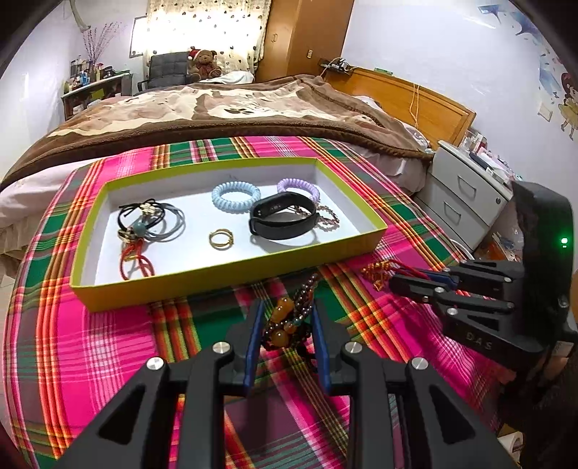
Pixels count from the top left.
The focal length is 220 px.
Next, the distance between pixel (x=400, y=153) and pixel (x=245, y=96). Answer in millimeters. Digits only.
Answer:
937
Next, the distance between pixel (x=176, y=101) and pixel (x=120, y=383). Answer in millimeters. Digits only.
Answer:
1197
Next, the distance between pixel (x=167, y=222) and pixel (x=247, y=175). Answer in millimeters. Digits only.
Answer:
117
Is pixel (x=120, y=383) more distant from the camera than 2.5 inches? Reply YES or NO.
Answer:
YES
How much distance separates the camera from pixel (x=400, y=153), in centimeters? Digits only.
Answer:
70.2
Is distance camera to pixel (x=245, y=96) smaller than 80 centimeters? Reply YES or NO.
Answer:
NO
